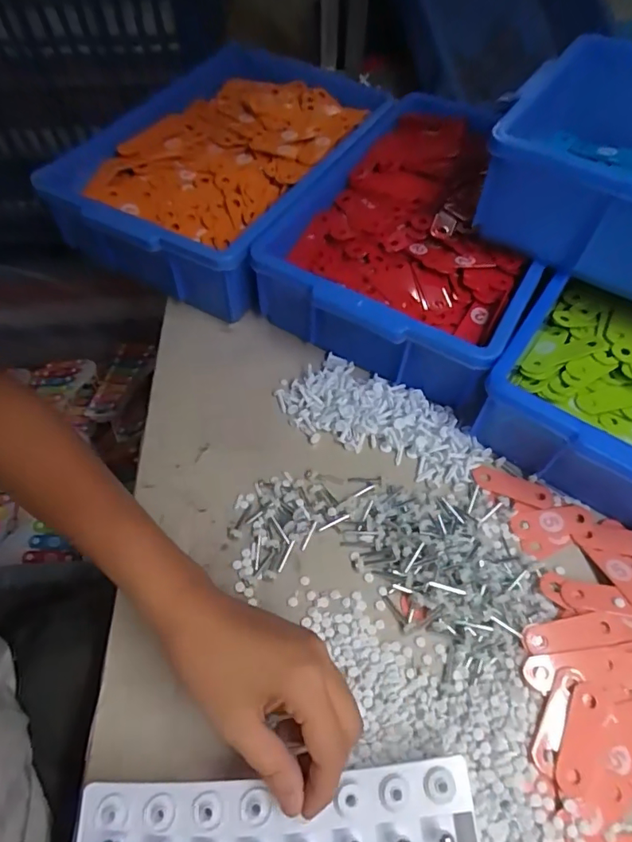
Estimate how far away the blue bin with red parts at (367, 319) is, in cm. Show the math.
Endpoints: (478, 106), (354, 364)
Physical size ≈ 30.5 cm
Size in the image = √((478 − 354)² + (364 − 106)²) = 286 px
Focal length ≈ 510 px
Distance from the camera = focal length × physical size / size in the image = 510 × 30.5 / 286 = 54.4 cm
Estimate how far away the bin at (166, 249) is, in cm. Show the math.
Endpoints: (266, 51), (121, 273)
Physical size ≈ 29.9 cm
Size in the image = √((266 − 121)² + (273 − 51)²) = 265 px
Distance from the camera = focal length × physical size / size in the image = 510 × 29.9 / 265 = 57.5 cm
